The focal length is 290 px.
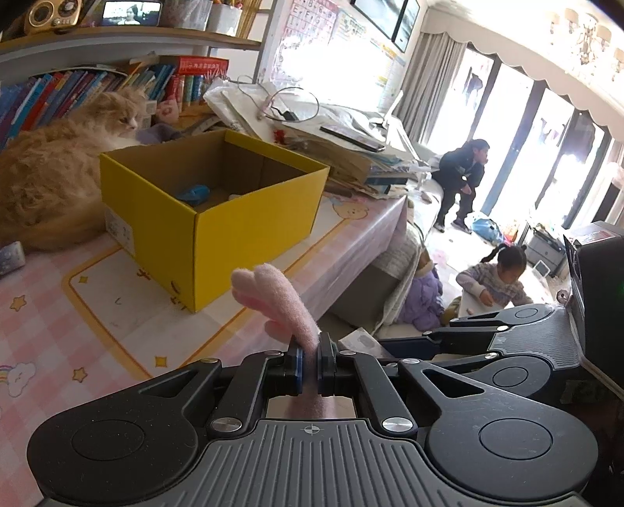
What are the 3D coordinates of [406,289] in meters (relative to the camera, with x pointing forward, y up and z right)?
(1.125, -0.082, 0.368)

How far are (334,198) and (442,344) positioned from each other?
0.466m

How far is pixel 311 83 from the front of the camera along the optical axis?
5.114 ft

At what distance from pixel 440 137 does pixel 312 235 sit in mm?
3679

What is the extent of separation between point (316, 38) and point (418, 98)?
2279 millimetres

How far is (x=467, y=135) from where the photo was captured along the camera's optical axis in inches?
124.35

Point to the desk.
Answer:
[50, 320]

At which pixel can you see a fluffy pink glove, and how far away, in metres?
(278, 301), 0.127 metres

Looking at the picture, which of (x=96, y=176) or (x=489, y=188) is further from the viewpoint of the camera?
(x=489, y=188)

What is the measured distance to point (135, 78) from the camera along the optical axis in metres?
0.530

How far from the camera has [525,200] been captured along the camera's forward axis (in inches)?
123.19

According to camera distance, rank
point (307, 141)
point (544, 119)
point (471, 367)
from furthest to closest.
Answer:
point (544, 119), point (307, 141), point (471, 367)

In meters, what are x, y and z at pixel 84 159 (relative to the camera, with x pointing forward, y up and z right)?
(0.313, 0.164, -0.345)

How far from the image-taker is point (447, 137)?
10.712ft

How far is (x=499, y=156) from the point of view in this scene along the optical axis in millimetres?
3089

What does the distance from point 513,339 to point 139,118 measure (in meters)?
0.689

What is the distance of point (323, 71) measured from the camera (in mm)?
1588

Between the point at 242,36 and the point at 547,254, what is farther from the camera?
the point at 547,254

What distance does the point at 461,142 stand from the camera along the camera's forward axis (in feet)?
10.574

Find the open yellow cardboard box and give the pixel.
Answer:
(211,206)
